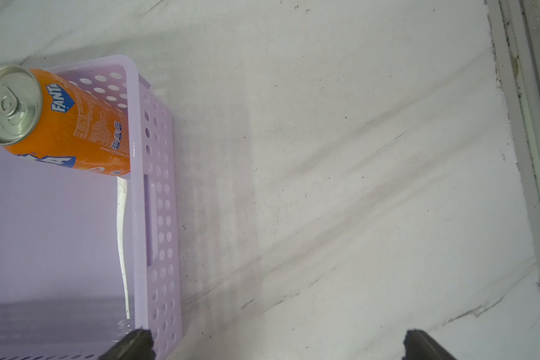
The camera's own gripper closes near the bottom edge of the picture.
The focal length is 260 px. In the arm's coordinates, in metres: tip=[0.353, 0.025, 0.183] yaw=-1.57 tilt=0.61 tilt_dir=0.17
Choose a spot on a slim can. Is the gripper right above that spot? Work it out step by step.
Slim can: at (53, 124)
Going straight down, the gripper lands at: (299, 275)
Gap right in the image ≈ -0.176 m
Gap up in the image ≈ 0.110 m
Image right, in the arm's axes = (cos(yaw), sin(yaw)) = (cos(-1.57), sin(-1.57)) = (0.001, -1.000)
Image up, in the arm's axes = (-sin(yaw), cos(yaw)) = (1.000, 0.001)
Move = gap right × image right + gap up × image up = -0.176 × (0.001, -1.000) + 0.110 × (1.000, 0.001) = (0.110, 0.176) m
Target = tip + move = (0.353, 0.025) + (0.110, 0.176) = (0.463, 0.201) m
Length of the move = √(0.110² + 0.176²) = 0.208 m
Lined up (within 0.02 m)? 0.208 ≥ 0.02, so no
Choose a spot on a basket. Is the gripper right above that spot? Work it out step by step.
Basket: at (32, 235)
Going straight down, the gripper lands at: (299, 275)
Gap right in the image ≈ -0.308 m
Gap up in the image ≈ 0.034 m
Image right, in the arm's axes = (cos(yaw), sin(yaw)) = (cos(-1.57), sin(-1.57)) = (0.001, -1.000)
Image up, in the arm's axes = (-sin(yaw), cos(yaw)) = (1.000, 0.001)
Move = gap right × image right + gap up × image up = -0.308 × (0.001, -1.000) + 0.034 × (1.000, 0.001) = (0.034, 0.308) m
Target = tip + move = (0.353, 0.025) + (0.034, 0.308) = (0.387, 0.333) m
Length of the move = √(0.034² + 0.308²) = 0.310 m
Lined up (within 0.02 m)? 0.310 ≥ 0.02, so no
